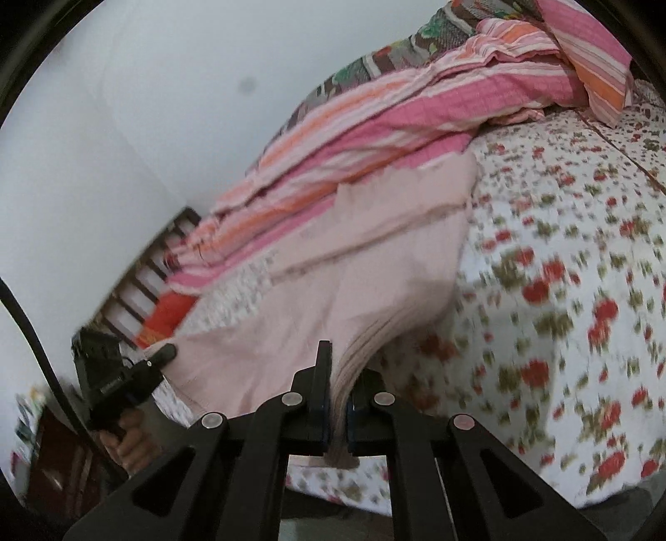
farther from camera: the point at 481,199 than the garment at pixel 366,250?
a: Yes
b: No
b: No
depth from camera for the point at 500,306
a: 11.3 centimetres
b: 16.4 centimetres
b: 16.4 centimetres
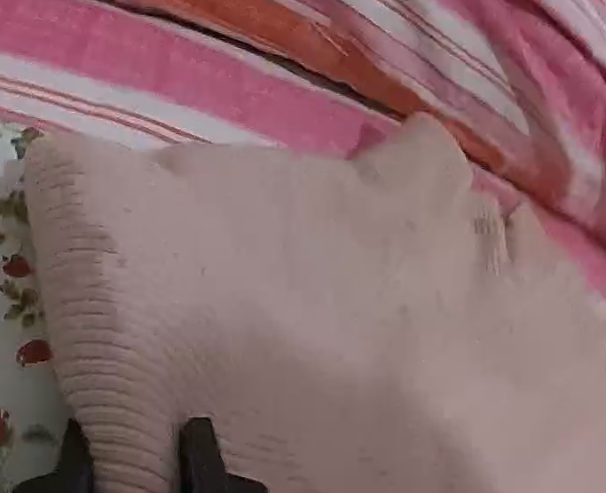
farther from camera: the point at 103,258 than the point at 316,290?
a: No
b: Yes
a: No
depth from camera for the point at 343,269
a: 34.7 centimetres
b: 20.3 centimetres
b: 20.3 centimetres
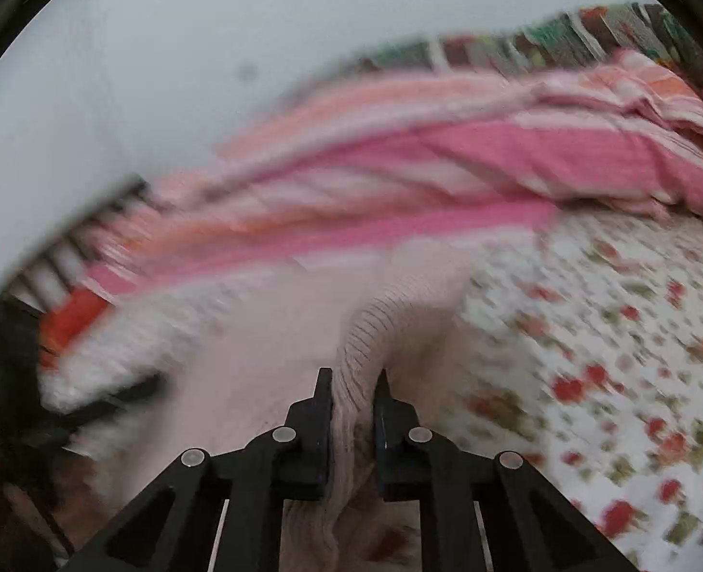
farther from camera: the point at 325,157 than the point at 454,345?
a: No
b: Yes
b: Yes
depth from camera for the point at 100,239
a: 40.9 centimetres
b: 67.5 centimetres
b: 67.5 centimetres
